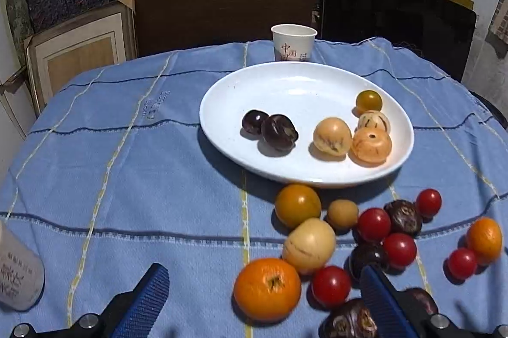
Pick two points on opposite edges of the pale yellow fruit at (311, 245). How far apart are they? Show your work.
Real span: about 3.3 cm
Edge pixels: (293, 230), (328, 260)
Span in the image = sqrt((328 - 293)^2 + (260 - 230)^2) = 46 px
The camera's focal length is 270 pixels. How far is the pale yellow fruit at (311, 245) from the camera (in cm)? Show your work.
Distance = focal length * real span / span in the image = 270 * 3.3 / 46 = 19.4 cm
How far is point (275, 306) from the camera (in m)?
0.158
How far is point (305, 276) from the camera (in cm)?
20.2
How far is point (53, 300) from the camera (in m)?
0.169
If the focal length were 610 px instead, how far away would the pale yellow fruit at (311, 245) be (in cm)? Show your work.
Distance = focal length * real span / span in the image = 610 * 3.3 / 46 = 43.8 cm
